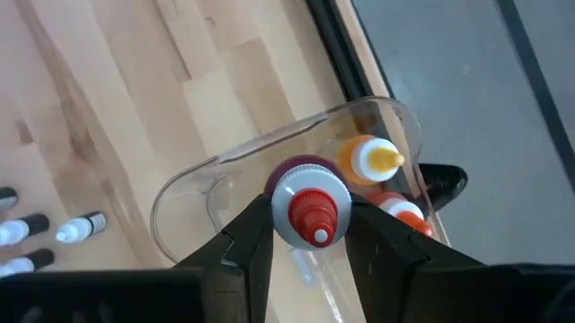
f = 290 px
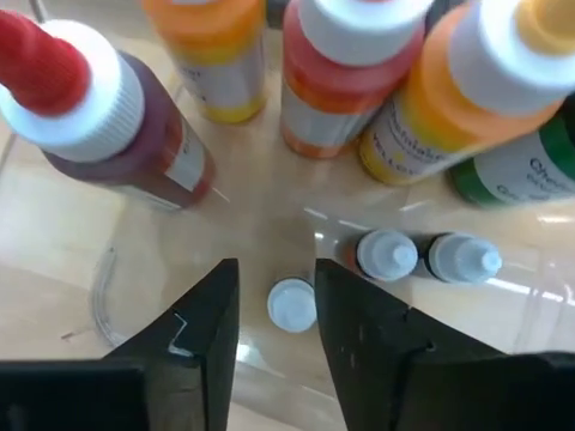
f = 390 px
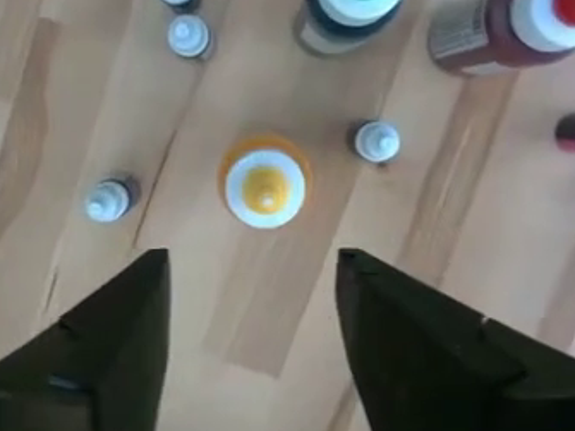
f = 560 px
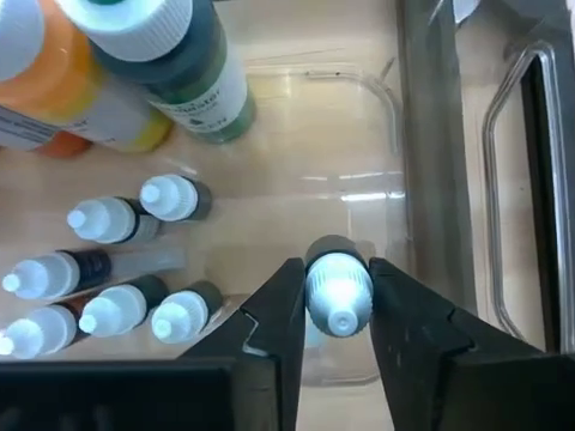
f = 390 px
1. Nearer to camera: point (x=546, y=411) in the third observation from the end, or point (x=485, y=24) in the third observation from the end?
point (x=546, y=411) in the third observation from the end
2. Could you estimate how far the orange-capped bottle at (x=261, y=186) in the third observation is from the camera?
183 mm
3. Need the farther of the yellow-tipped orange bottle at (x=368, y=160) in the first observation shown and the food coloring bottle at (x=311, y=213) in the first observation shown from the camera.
the yellow-tipped orange bottle
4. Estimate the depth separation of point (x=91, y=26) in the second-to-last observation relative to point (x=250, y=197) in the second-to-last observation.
78 mm
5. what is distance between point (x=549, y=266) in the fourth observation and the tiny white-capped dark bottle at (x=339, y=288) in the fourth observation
139 mm
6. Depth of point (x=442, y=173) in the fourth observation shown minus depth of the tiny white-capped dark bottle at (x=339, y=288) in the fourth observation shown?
70 mm
